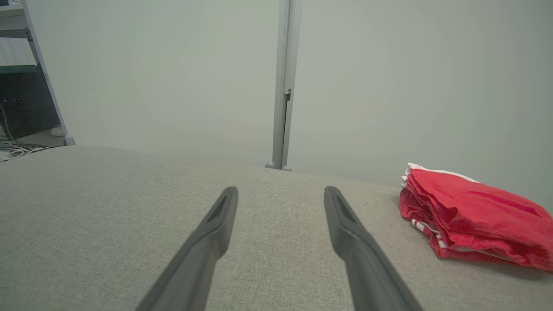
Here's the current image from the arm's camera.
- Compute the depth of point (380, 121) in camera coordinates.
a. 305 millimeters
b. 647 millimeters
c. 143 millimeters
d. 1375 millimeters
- b.
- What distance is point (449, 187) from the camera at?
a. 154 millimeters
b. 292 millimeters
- b.
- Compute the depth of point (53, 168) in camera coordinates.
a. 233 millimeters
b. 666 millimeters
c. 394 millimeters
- c.
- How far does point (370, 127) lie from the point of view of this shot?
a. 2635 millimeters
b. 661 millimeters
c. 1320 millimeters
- b.
